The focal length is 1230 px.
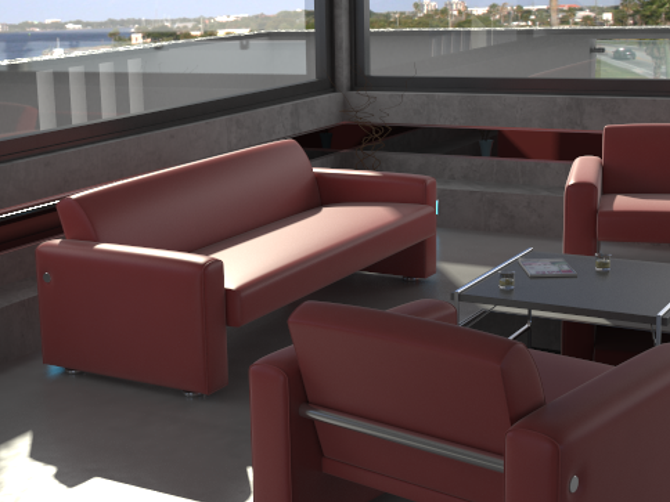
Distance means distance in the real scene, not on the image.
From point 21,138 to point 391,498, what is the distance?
333 cm

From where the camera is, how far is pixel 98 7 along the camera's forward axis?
24.3 ft

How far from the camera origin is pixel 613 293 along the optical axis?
5.85 meters

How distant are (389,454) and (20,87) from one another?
3795mm

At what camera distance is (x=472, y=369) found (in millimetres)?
3608

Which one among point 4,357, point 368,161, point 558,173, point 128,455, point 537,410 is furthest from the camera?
point 368,161

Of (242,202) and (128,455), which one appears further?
(242,202)

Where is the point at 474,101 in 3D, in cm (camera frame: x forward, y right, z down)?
(950, 105, -114)

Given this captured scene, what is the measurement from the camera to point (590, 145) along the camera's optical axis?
9152 millimetres

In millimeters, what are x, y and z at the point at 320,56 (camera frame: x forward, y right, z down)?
(9906, -119, -1573)

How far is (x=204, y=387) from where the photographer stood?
5.66 meters

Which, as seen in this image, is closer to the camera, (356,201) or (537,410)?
(537,410)

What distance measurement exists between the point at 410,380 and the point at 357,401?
0.27 metres

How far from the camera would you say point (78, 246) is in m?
5.90

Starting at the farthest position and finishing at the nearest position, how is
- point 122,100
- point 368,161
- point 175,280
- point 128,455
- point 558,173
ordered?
point 368,161 > point 558,173 > point 122,100 > point 175,280 > point 128,455

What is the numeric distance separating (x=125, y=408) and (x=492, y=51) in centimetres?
503

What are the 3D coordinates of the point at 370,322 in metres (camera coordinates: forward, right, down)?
(3.84, 0.11, 0.22)

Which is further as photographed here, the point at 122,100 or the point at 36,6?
the point at 122,100

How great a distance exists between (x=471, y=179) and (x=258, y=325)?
3255 mm

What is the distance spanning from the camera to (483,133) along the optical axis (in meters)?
9.52

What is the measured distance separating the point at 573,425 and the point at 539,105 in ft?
19.6

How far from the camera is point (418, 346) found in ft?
12.1

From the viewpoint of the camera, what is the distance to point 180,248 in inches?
260
